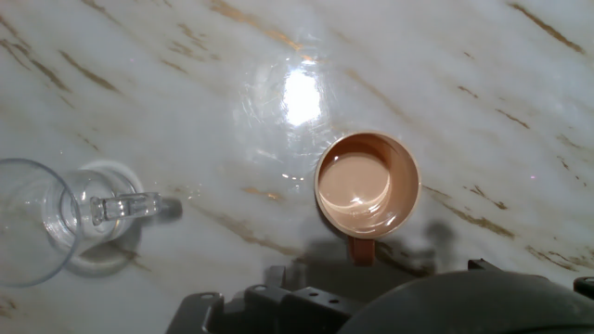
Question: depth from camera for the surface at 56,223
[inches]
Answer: about 16.1 inches

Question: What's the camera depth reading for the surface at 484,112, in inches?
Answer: about 16.6 inches

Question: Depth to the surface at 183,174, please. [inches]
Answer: about 16.7 inches

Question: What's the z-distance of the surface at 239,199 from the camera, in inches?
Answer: about 16.7 inches

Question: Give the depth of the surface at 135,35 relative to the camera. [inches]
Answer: about 16.6 inches

